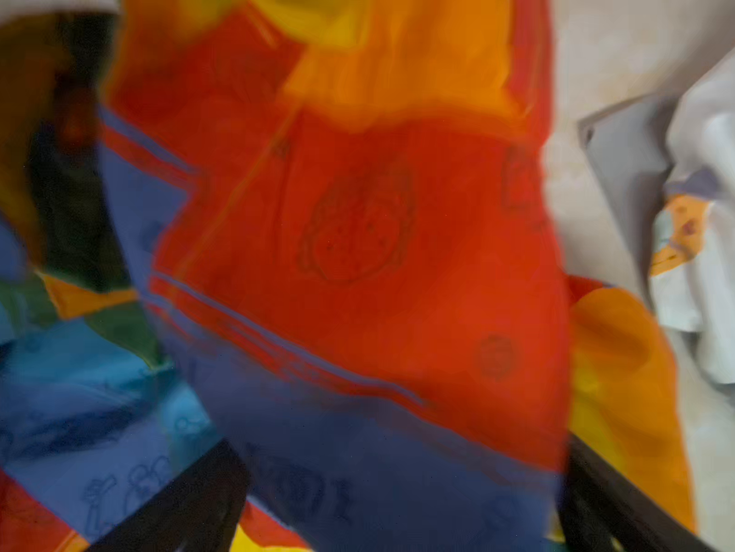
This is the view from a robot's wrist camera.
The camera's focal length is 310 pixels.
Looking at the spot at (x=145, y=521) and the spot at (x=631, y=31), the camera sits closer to the spot at (x=145, y=521).
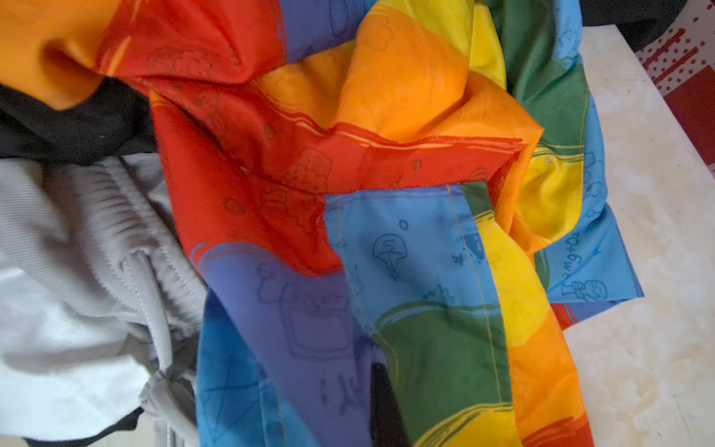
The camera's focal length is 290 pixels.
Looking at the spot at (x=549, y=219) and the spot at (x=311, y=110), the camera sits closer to the spot at (x=311, y=110).
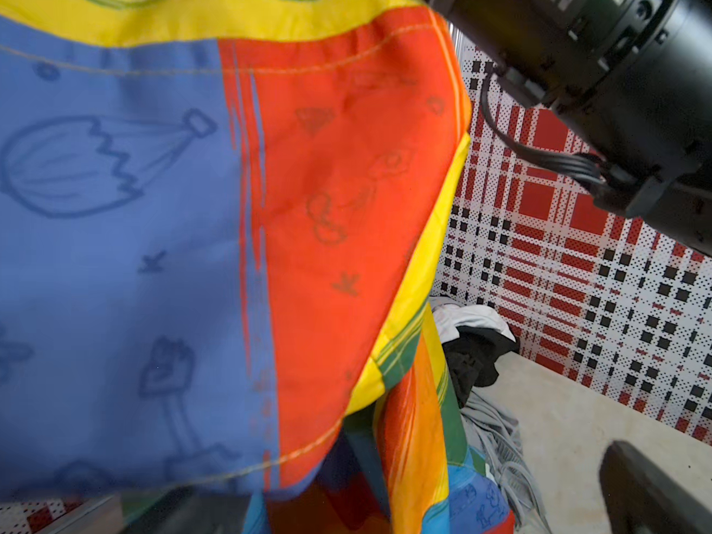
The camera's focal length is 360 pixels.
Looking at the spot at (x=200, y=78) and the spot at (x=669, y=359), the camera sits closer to the spot at (x=200, y=78).
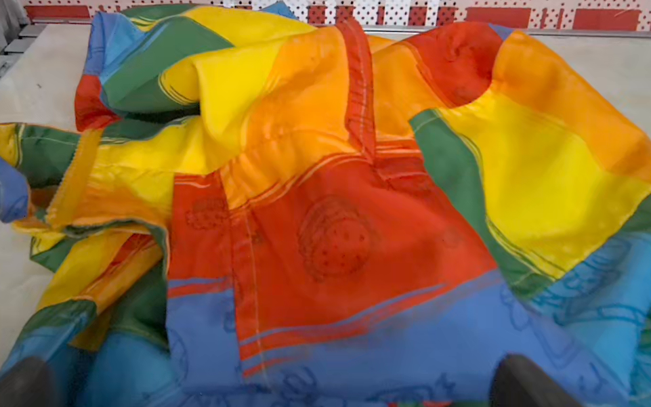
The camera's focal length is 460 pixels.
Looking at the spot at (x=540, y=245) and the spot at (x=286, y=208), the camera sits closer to the spot at (x=286, y=208).
